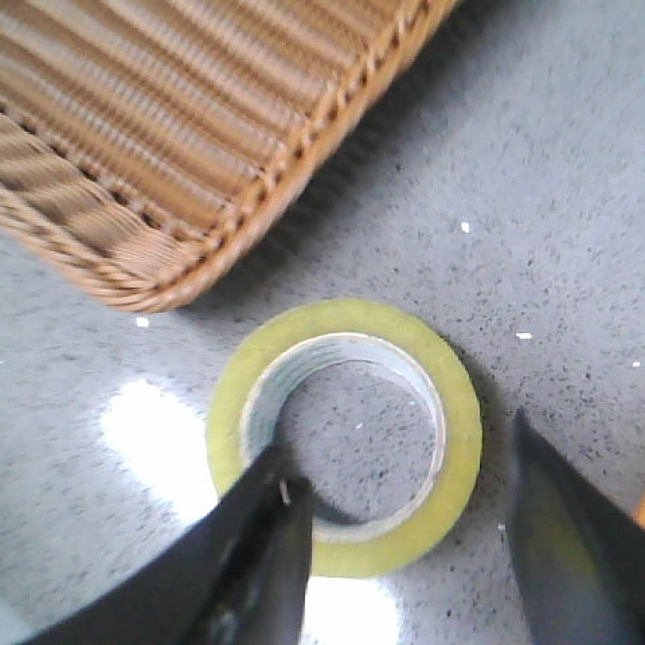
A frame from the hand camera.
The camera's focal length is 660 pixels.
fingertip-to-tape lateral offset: Left by 1.4 inches.
